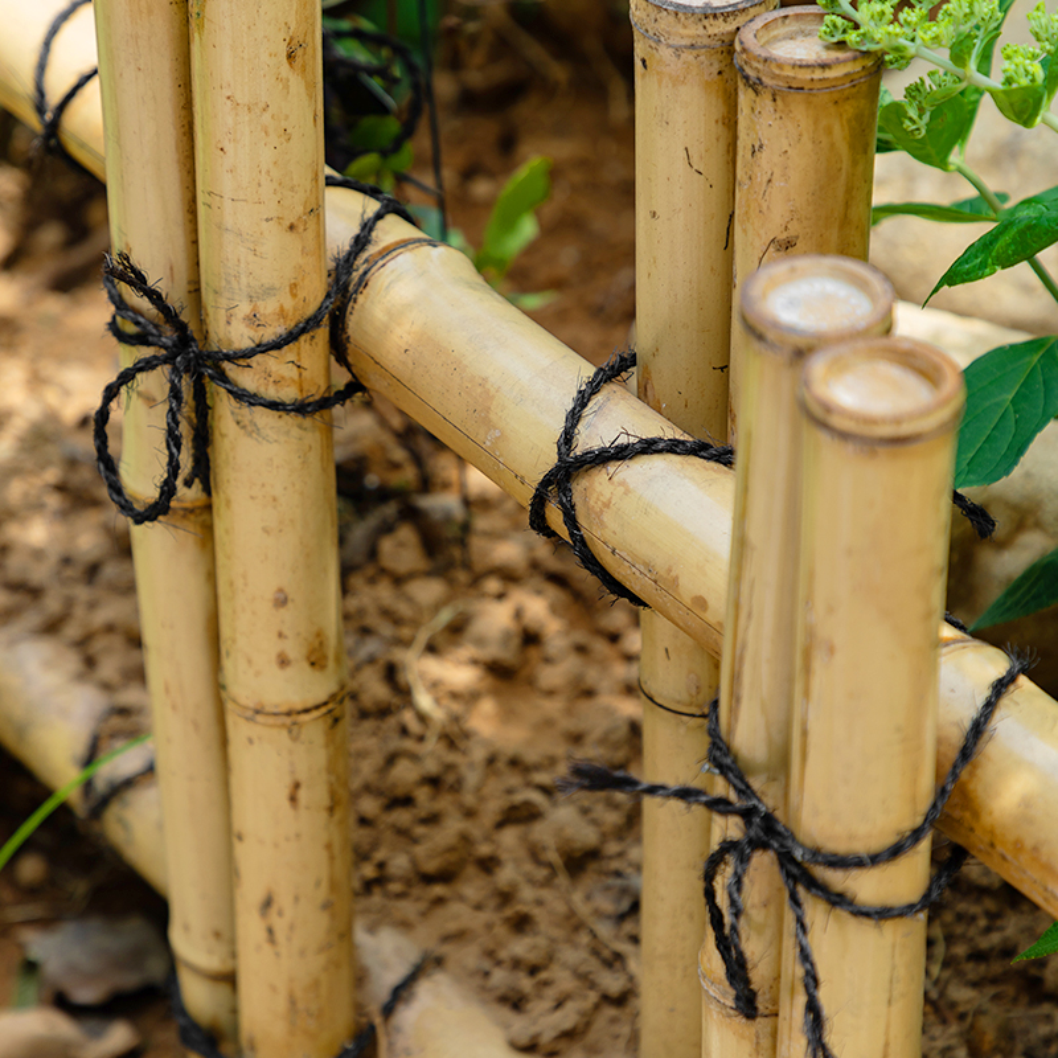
> Which is further off, the bamboo pole tip at <884, 389> or the green leaf at <939, 212>?
the green leaf
> Checking: how far is the black twine bow at <214, 364> from my camera right now in inches?
20.1 in
> If you measured from the camera, would point <720, 404> or point <329, 894> be closer?
point <720, 404>
> In the actual world, the black twine bow at <214, 364> is how far from point <758, 422> in inches?
6.7 in
> Depth of point <758, 422> from the viewer in inches?
15.5 in
